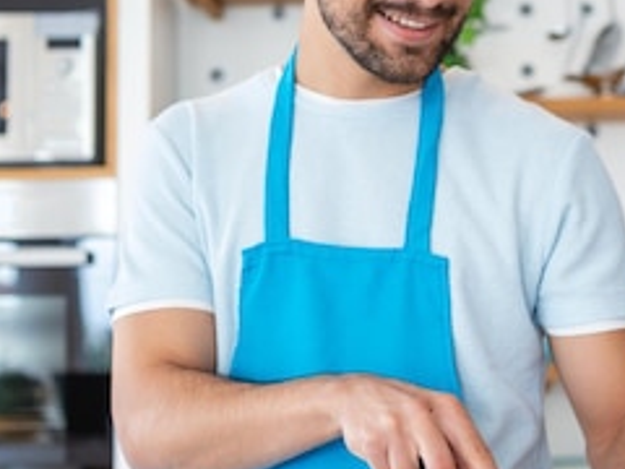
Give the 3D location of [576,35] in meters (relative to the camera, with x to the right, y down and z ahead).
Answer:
(0.58, -0.44, 3.25)

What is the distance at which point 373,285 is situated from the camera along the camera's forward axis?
152cm

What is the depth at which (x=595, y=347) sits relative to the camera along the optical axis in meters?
1.54

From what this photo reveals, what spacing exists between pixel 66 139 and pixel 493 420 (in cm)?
163

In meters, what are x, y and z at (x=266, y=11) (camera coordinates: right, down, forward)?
(-0.10, -0.49, 3.31)

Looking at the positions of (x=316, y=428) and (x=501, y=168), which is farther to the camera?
(x=501, y=168)

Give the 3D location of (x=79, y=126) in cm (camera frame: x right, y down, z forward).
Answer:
(-45, -21, 296)

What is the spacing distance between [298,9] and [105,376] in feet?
3.11

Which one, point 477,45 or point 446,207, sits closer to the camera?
point 446,207

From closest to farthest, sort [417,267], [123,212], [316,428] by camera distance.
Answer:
[316,428] → [417,267] → [123,212]

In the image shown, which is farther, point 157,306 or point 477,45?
point 477,45

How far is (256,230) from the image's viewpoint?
155cm

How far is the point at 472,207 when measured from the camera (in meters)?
1.55

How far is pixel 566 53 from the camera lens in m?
3.25

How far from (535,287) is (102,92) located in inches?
63.0

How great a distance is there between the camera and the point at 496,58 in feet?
10.7

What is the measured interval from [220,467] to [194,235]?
10.3 inches

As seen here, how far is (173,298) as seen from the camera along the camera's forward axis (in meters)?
1.52

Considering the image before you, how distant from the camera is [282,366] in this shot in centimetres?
152

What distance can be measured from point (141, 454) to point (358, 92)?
1.44ft

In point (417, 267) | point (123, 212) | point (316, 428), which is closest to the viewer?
point (316, 428)

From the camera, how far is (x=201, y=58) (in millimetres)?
3322

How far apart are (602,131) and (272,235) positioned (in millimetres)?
1833
